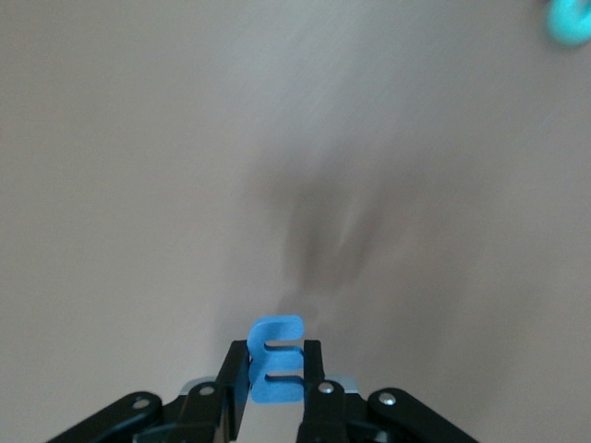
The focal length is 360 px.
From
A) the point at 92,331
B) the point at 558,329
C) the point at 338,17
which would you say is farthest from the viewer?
the point at 92,331

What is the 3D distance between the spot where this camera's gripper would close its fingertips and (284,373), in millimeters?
41

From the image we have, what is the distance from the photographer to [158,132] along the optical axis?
0.19m

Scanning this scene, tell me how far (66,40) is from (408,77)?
174 mm

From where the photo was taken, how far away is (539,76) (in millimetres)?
168

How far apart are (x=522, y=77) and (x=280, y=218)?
0.447 ft

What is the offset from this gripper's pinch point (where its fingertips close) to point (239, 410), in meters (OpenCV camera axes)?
(-0.012, 0.009, -0.028)

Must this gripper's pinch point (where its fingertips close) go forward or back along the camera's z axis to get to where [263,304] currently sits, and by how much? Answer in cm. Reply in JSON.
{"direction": "forward", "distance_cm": 3.8}

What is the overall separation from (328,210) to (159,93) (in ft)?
0.35

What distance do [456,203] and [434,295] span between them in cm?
5.1

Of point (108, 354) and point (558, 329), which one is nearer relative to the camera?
point (558, 329)

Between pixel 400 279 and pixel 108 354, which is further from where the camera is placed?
pixel 108 354

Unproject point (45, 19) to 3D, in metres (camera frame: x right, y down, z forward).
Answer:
(-0.128, -0.104, 0.180)

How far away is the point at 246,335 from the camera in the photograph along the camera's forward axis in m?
0.21

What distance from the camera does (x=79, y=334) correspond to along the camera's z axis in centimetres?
21.5

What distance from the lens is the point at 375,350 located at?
0.20m

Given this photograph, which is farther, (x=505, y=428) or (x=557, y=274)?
(x=505, y=428)

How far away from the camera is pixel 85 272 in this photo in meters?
0.21

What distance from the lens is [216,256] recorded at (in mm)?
199

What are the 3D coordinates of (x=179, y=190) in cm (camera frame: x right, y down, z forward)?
(-6.4, -1.9, 19.3)

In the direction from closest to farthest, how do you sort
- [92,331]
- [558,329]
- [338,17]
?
[338,17] → [558,329] → [92,331]

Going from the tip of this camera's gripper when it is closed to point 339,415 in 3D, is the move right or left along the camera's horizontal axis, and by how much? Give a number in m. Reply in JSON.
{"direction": "right", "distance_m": 0.022}

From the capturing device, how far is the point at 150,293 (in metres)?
0.21

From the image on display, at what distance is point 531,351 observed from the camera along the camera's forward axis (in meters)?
0.20

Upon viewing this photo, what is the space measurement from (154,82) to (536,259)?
0.717 ft

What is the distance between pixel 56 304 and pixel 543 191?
0.28 metres

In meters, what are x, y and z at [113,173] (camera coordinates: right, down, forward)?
(-0.101, -0.028, 0.194)
